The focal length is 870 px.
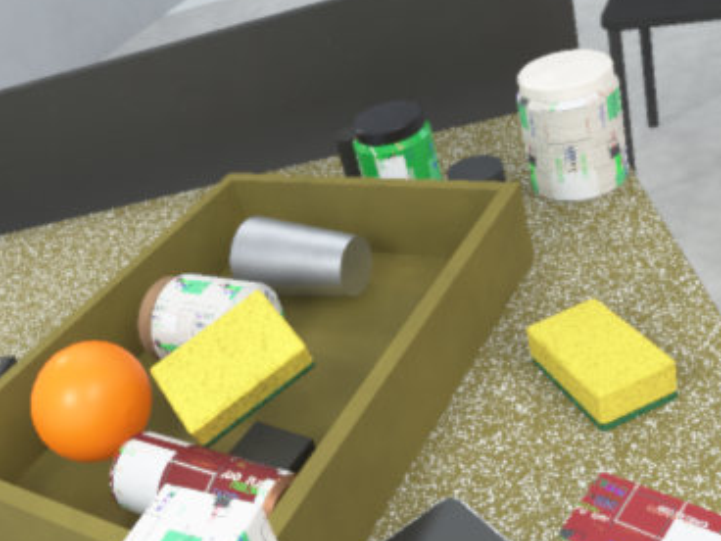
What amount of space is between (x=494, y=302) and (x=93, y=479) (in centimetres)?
32.9

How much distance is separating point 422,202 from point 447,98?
13.32 inches

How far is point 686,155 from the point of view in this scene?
2.254 m

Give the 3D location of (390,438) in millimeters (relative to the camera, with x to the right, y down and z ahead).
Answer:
(18, 105, 554)

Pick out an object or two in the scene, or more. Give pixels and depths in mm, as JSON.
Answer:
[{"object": "sponge", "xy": [232, 369], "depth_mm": 562}]

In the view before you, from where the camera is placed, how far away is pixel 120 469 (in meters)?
0.567

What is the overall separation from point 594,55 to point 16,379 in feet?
1.806

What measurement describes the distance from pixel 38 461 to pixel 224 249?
26.9 centimetres

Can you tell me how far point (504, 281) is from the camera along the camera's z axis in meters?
0.690

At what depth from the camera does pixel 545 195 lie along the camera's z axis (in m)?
0.806

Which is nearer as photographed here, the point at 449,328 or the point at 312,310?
the point at 449,328

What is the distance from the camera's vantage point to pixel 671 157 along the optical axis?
2.264 m

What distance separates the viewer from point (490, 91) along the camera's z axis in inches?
40.94

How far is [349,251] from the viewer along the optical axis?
0.714m

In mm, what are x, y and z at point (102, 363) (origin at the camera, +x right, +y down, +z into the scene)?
(-173, 63, 576)

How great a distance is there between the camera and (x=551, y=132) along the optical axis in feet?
2.493
